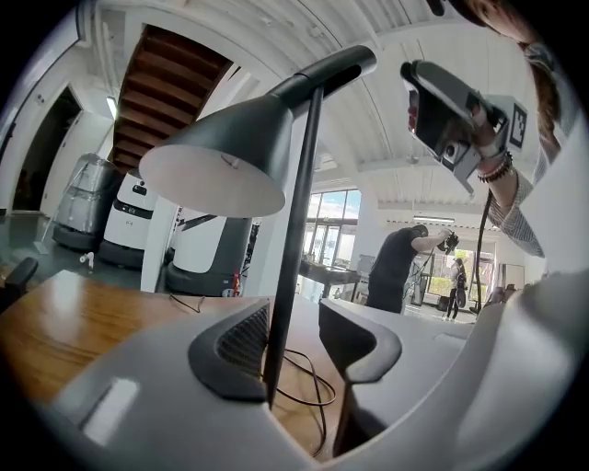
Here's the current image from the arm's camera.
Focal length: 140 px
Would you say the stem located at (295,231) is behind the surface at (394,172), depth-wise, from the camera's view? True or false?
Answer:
False
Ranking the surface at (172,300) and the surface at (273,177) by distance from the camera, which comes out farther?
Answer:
The surface at (172,300)
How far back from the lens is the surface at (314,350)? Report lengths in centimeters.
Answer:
~30.3 cm
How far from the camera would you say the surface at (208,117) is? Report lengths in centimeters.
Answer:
~6.8 cm
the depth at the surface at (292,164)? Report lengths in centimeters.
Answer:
~120.2 cm
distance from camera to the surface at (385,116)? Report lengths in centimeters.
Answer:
~132.7 cm
